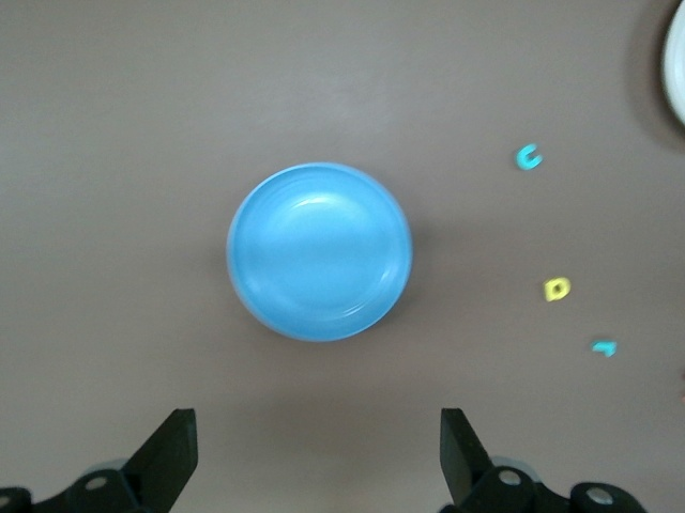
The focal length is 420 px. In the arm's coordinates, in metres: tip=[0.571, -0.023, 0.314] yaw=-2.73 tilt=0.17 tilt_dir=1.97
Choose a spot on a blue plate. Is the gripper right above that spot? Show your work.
Blue plate: at (319, 243)
Where the gripper would land: (336, 245)
Gap right in the image ~ -0.019 m
Gap up in the image ~ 0.004 m
Image right, in the arm's axes = (cos(yaw), sin(yaw)) = (cos(-2.73), sin(-2.73)) = (-0.916, -0.400)
Image up, in the arm's axes = (-sin(yaw), cos(yaw)) = (0.400, -0.916)
Move = gap right * image right + gap up * image up = -0.019 * (-0.916, -0.400) + 0.004 * (0.400, -0.916) = (0.019, 0.004) m
Target = tip + move = (0.571, -0.023) + (0.019, 0.004) = (0.590, -0.019) m
Length of the move = sqrt(0.019**2 + 0.004**2) = 0.019 m
Lined up (within 0.02 m)? 0.019 < 0.02, so yes
